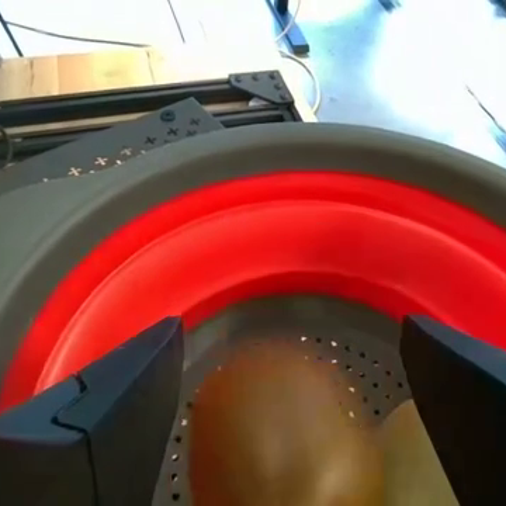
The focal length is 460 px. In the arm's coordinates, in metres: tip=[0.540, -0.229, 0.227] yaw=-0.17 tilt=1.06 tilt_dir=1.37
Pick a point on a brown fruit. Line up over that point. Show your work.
Brown fruit: pixel (284, 451)
Where the gripper would land: (289, 379)
Gap right in the image: about -0.002 m
Gap up in the image: about -0.021 m
Image right, in the arm's axes = (cos(yaw), sin(yaw)) = (cos(-0.17), sin(-0.17)) = (0.986, -0.169)
Image up, in the arm's axes = (-sin(yaw), cos(yaw)) = (0.169, 0.986)
Move = gap right * image right + gap up * image up = -0.002 * (0.986, -0.169) + (-0.021) * (0.169, 0.986) = (-0.006, -0.020) m
Goal = tip + move = (0.540, -0.229) + (-0.006, -0.020) = (0.534, -0.249) m
Distance to move = sqrt((-0.006)^2 + (-0.020)^2) = 0.021 m
Lined up before moving (within 0.02 m)? 0.021 >= 0.02, so no
